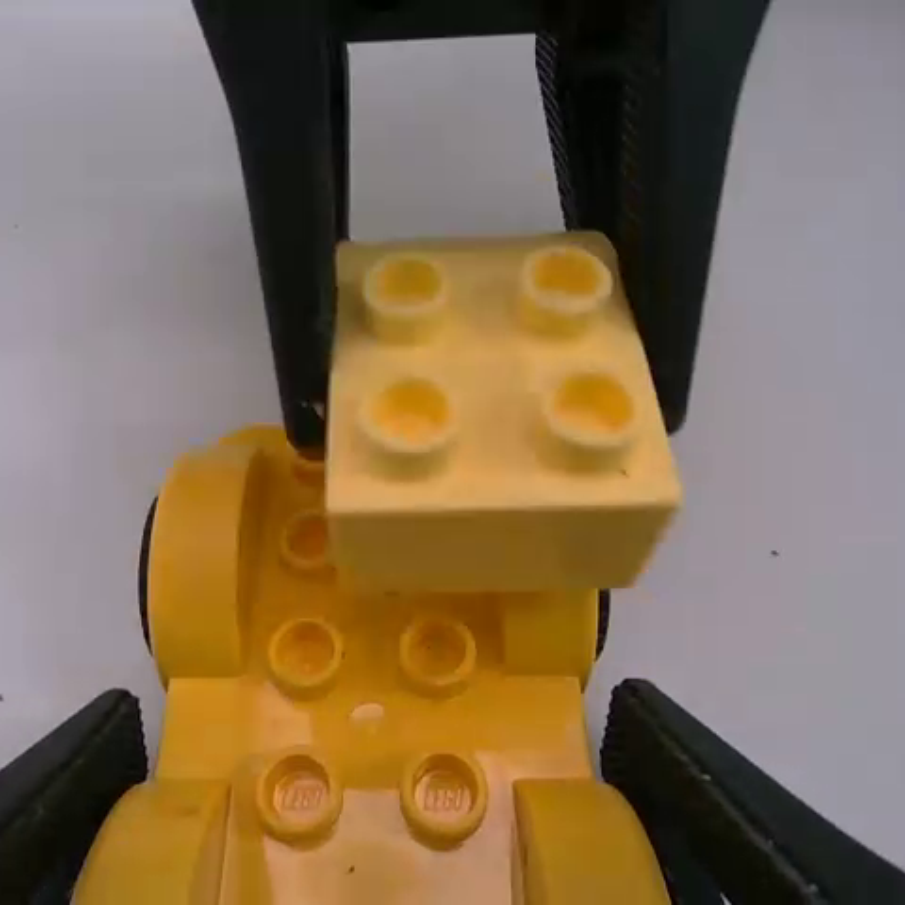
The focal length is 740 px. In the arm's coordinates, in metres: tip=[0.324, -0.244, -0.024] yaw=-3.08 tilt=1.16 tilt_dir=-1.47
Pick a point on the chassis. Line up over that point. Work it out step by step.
Chassis: pixel (368, 717)
Where the gripper would land: (374, 726)
Gap right in the image ≈ 0.000 m
Gap up in the image ≈ -0.001 m
Image right, in the arm's axes = (cos(yaw), sin(yaw)) = (cos(-3.08), sin(-3.08)) = (-0.998, -0.062)
Image up, in the arm's axes = (-sin(yaw), cos(yaw)) = (0.062, -0.998)
Move = gap right × image right + gap up × image up = 0.000 × (-0.998, -0.062) + (-0.001) × (0.062, -0.998) = (0.000, 0.001) m
Goal = tip + move = (0.324, -0.244) + (0.000, 0.001) = (0.324, -0.243) m
Length of the move = √(0.000² + 0.001²) = 0.001 m
Lined up to begin with (within 0.02 m)? 0.001 < 0.02, so yes
